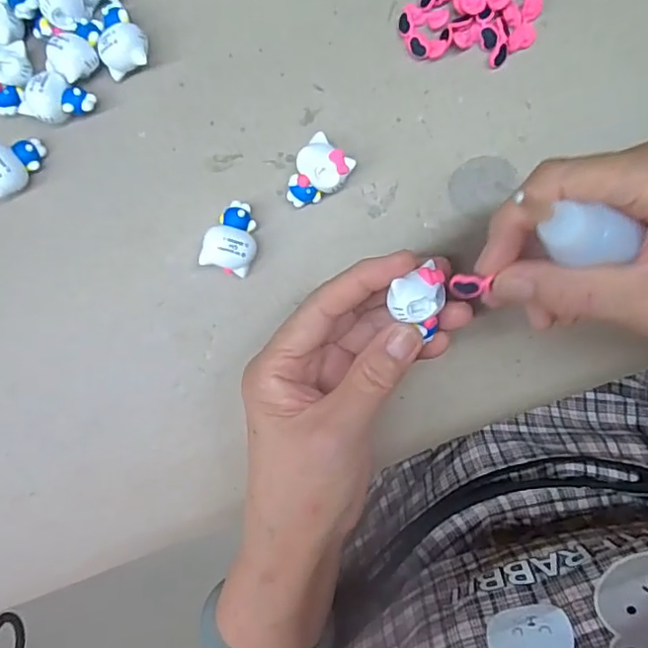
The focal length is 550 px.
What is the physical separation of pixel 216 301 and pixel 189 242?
0.035 metres

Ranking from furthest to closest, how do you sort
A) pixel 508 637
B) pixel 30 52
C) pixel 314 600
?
pixel 30 52, pixel 314 600, pixel 508 637

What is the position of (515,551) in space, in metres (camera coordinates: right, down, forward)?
(0.089, 0.106, 0.257)

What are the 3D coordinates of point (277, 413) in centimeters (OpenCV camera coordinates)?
(-1.9, 3.7, 23.3)

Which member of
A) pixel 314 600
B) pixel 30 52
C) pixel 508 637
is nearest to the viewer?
pixel 508 637

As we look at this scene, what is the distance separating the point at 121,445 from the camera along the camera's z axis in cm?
30.4

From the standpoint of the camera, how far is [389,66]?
280 millimetres

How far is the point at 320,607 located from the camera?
27.2 centimetres

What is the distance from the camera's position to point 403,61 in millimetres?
278

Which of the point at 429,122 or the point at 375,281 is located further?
the point at 429,122

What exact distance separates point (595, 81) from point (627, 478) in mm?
215

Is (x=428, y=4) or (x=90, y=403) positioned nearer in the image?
(x=428, y=4)

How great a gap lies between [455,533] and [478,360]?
111 millimetres

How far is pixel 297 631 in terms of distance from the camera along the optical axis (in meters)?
0.258

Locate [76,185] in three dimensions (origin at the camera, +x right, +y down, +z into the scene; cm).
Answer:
(-13.3, -7.5, 30.1)

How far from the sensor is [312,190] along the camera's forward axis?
0.888ft

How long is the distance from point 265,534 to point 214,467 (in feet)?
0.224

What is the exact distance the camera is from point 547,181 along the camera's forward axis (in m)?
0.189

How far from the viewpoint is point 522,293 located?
0.684 feet

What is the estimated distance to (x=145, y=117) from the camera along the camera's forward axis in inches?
11.55

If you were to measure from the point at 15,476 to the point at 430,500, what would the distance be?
0.761 feet

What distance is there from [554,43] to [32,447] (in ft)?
1.137

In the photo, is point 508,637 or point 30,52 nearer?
point 508,637
